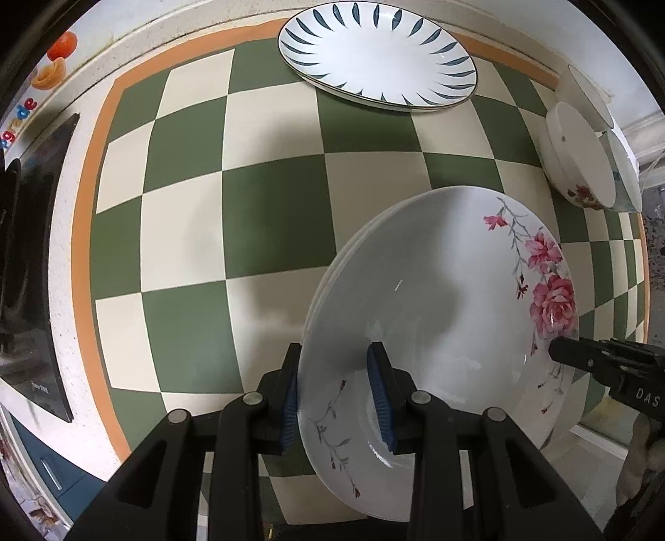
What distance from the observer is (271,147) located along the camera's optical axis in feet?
0.533

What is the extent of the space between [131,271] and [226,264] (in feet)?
0.290

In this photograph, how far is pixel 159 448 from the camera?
0.050 meters

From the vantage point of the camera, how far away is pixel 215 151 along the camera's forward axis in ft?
0.525

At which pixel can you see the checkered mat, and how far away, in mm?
(266, 199), 162 mm

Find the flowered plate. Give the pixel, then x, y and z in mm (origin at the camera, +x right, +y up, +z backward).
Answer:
(436, 299), at (67, -11, -159)

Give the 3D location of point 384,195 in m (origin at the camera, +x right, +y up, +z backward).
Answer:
(0.034, 0.061, -0.166)

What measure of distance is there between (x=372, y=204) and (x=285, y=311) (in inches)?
3.60

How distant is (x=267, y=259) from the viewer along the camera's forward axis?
0.161 meters

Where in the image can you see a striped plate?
(374,54)

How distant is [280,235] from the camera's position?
16.2 cm

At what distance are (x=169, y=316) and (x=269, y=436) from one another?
0.444 feet

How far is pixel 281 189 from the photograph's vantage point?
16.2 cm

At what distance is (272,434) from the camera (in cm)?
6.8

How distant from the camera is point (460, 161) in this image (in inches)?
6.71

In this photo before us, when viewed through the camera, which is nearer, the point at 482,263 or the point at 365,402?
the point at 365,402

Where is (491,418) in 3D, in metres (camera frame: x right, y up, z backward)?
(0.052, -0.045, -0.064)

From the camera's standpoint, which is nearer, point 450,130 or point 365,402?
point 365,402

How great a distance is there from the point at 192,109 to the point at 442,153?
8.54 inches

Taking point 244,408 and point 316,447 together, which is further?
point 316,447
